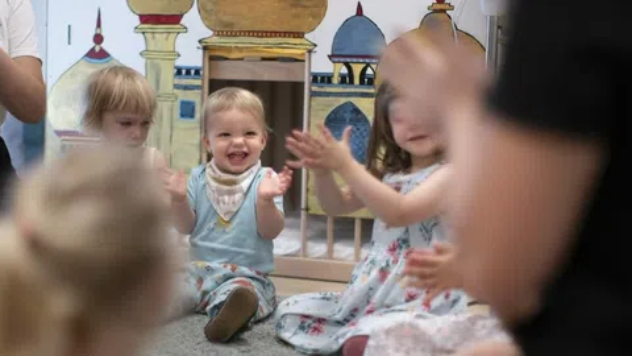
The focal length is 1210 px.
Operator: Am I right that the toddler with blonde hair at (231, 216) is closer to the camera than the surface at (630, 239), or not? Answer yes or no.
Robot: No
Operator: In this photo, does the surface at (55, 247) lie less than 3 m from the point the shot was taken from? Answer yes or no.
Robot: Yes
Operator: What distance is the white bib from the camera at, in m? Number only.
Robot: 2.64
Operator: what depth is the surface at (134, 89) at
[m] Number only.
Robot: 2.57
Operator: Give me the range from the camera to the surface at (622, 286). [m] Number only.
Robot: 1.39
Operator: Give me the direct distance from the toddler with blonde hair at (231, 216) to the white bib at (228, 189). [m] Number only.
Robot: 0.06
